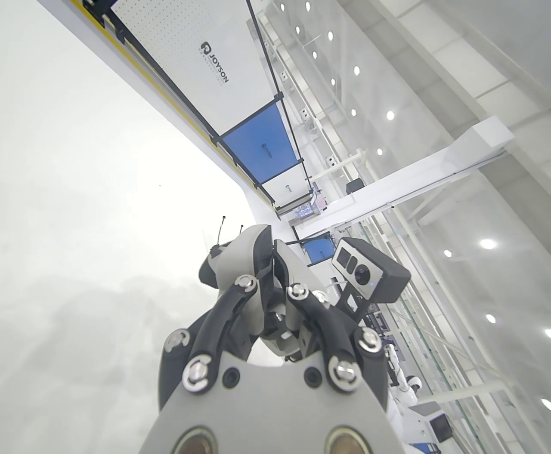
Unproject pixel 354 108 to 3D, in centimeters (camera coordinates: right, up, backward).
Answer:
(191.9, 293.5, -436.6)

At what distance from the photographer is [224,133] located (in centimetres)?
230.8

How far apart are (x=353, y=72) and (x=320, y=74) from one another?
1.41m

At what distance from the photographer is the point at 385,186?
2765mm

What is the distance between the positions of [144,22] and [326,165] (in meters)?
4.41

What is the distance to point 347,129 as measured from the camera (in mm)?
4969

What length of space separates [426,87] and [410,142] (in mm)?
817

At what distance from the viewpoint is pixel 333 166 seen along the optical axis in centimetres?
485.9

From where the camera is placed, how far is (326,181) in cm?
499.5

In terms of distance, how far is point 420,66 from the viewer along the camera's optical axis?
2.67 m

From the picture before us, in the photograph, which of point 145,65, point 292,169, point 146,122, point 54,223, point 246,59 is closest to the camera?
point 54,223

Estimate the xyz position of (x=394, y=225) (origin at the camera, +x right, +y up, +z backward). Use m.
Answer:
(2.851, 0.316, -4.463)

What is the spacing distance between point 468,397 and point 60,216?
602.3 centimetres

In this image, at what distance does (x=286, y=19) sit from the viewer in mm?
4843

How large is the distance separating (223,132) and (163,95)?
765 millimetres

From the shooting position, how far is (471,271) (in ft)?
10.43

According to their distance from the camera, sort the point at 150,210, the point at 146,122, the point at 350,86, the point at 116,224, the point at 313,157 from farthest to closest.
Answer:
the point at 313,157 > the point at 350,86 > the point at 146,122 > the point at 150,210 > the point at 116,224

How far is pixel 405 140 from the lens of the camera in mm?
3409

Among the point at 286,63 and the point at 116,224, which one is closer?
the point at 116,224

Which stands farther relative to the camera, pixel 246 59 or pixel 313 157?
pixel 313 157

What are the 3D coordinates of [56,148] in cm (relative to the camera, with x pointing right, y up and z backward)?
(-21.9, 9.3, -19.3)

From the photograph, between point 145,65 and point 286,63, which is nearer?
point 145,65

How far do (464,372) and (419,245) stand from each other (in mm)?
2672
